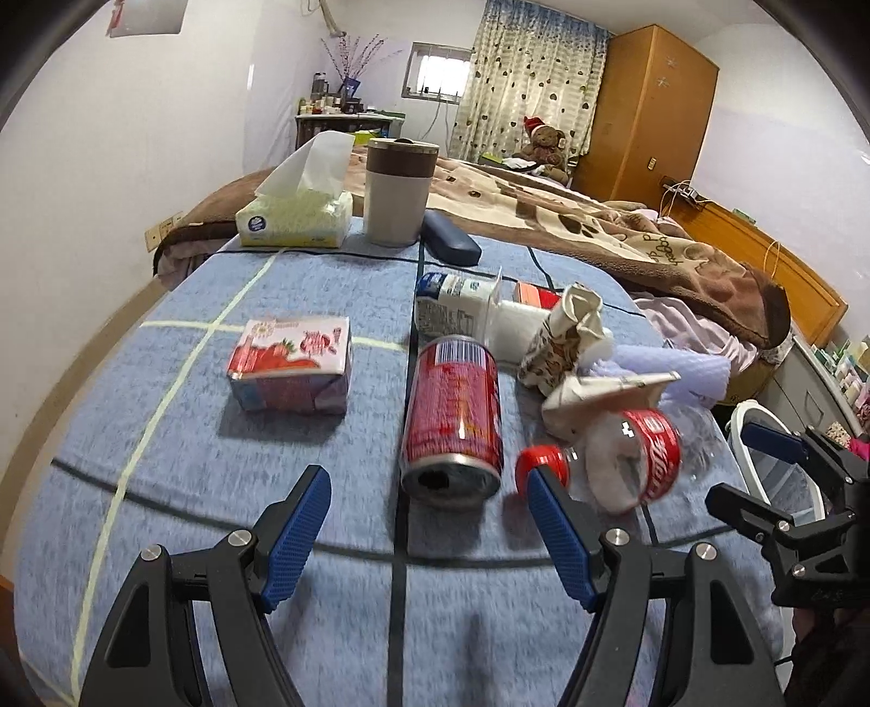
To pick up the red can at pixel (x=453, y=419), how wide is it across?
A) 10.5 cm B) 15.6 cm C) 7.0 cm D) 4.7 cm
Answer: D
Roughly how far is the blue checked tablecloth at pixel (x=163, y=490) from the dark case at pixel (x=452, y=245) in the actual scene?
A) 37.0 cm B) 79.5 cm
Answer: A
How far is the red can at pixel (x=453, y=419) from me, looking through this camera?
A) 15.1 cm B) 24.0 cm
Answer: A
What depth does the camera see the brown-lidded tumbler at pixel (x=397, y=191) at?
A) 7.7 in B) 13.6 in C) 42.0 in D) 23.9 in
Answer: B
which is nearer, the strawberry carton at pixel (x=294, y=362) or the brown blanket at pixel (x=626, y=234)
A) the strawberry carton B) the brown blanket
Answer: A
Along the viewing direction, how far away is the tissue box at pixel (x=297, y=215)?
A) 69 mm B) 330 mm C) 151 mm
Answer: B
